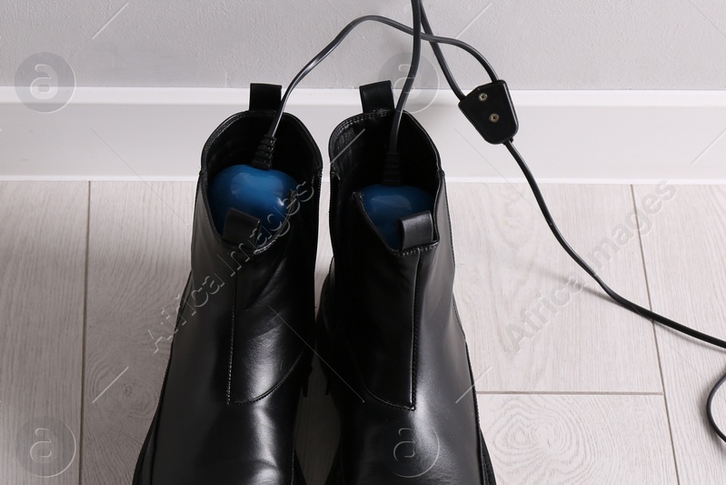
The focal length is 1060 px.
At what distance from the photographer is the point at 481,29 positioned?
3.16ft

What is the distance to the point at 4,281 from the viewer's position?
3.15ft

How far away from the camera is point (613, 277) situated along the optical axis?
105 cm

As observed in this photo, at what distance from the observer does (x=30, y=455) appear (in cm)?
87

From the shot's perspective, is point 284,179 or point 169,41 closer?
point 284,179

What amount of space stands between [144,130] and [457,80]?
11.6 inches

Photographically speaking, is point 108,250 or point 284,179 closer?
point 284,179

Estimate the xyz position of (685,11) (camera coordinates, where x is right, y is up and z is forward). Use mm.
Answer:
(280, 202, 982)

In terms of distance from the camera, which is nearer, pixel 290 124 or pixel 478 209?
pixel 290 124

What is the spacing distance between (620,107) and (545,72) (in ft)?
0.26

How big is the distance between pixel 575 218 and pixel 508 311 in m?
0.13

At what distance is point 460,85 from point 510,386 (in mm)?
277

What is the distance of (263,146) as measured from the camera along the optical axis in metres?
0.78

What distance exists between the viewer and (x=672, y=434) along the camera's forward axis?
96 cm

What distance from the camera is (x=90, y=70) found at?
95 centimetres

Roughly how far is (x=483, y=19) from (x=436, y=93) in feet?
0.27

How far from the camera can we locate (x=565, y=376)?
980 mm

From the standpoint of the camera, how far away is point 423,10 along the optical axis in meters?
0.92

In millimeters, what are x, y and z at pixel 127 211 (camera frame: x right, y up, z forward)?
(-229, 30, 1022)

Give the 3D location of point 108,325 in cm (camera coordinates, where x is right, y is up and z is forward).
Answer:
(-23, -8, 95)

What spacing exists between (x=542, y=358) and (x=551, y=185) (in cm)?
20
